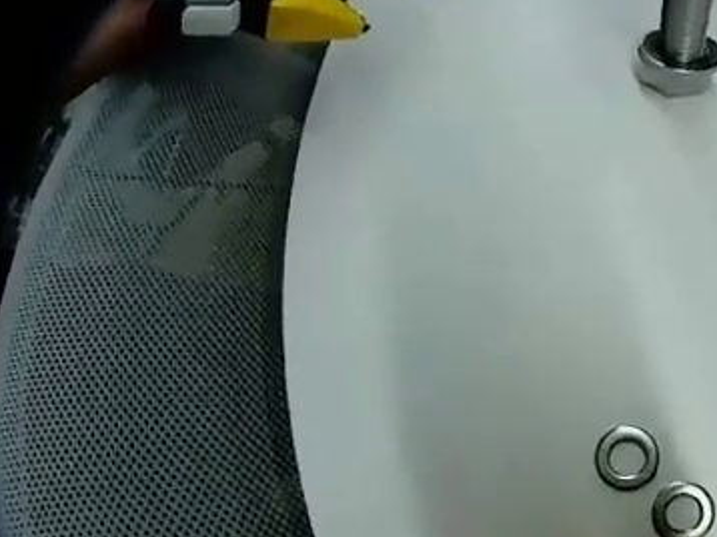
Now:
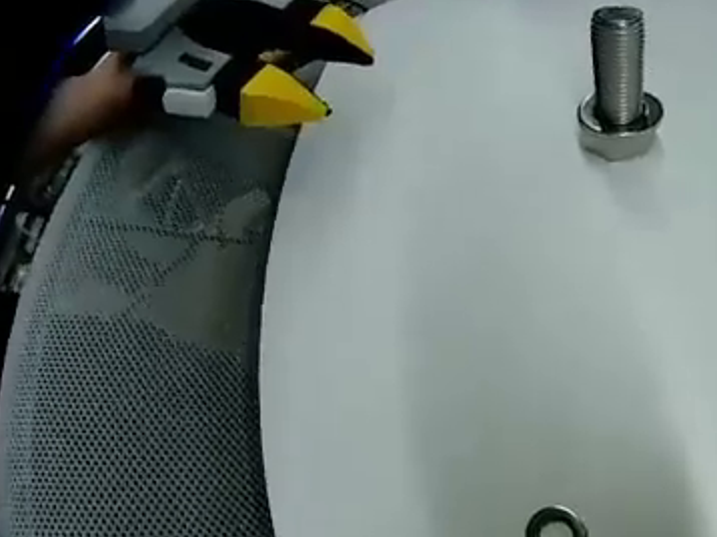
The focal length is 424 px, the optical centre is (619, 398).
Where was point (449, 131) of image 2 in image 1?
[494, 61]
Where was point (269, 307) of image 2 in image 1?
[295, 234]
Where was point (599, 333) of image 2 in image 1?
[668, 255]
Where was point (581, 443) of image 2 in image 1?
[654, 360]
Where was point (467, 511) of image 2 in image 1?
[532, 432]
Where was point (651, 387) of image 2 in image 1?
out of view
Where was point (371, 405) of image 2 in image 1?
[420, 325]
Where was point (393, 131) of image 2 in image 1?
[431, 61]
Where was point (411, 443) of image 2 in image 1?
[468, 362]
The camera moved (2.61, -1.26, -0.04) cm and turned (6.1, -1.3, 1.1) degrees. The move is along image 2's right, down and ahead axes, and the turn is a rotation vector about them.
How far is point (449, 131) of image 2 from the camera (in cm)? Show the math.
Match in image 1: (494, 61)
Lens distortion: too large to triangulate
Estimated depth: about 17.6 cm
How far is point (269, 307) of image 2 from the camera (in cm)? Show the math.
Match in image 1: (295, 234)
Lens distortion: too large to triangulate
Estimated depth: about 15.4 cm
